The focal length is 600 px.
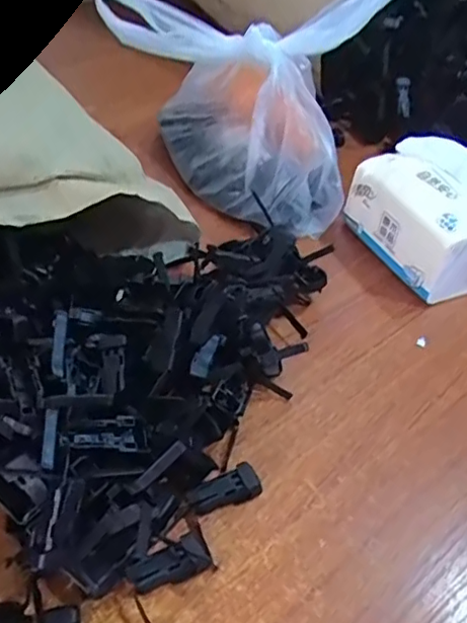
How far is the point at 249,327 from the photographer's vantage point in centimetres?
44.7

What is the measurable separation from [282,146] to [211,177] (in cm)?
8.5

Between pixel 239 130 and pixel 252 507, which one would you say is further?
pixel 239 130

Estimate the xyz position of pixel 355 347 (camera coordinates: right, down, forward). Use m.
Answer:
(0.098, 0.029, 0.487)

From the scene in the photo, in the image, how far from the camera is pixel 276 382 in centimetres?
44.9

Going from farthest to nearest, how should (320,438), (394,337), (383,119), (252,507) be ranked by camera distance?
(383,119) > (394,337) > (320,438) > (252,507)

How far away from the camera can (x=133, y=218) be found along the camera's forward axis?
53.2cm

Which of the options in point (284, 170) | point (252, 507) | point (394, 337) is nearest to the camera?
point (252, 507)

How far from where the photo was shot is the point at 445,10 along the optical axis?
78.6cm

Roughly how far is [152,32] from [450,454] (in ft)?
1.498

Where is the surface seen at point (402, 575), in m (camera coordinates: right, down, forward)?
(0.102, 0.159, 0.361)

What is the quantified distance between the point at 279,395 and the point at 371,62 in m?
0.458

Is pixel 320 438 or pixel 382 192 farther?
pixel 382 192

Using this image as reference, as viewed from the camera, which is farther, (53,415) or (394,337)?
(394,337)

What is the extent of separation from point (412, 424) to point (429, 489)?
51mm

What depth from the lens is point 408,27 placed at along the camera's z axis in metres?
0.767

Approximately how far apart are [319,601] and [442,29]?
71.3cm

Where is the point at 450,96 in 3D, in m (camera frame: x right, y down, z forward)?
(0.260, -0.257, 0.739)

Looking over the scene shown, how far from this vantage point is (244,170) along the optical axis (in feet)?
1.905

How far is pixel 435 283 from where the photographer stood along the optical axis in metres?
0.521

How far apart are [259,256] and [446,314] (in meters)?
0.166

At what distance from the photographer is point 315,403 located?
0.443m

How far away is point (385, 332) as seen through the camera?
502mm
